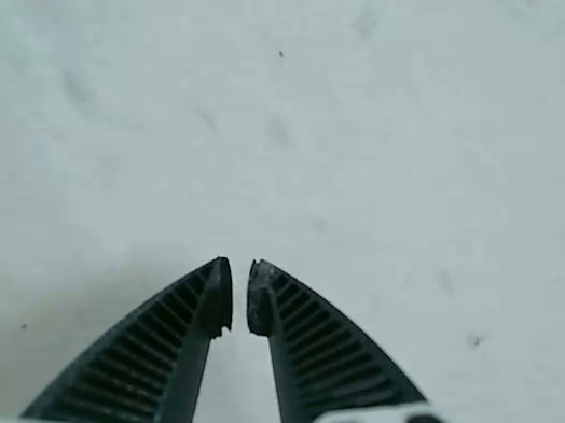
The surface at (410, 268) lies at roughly 16.7cm from the camera.
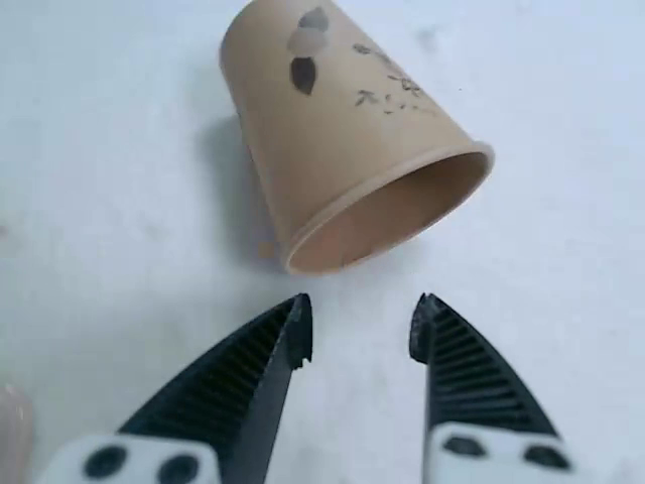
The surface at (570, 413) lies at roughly 18.3cm from the camera.
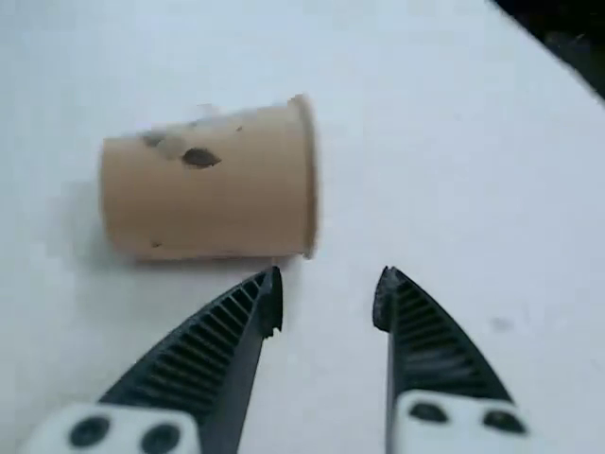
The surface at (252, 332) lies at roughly 11.4cm from the camera.
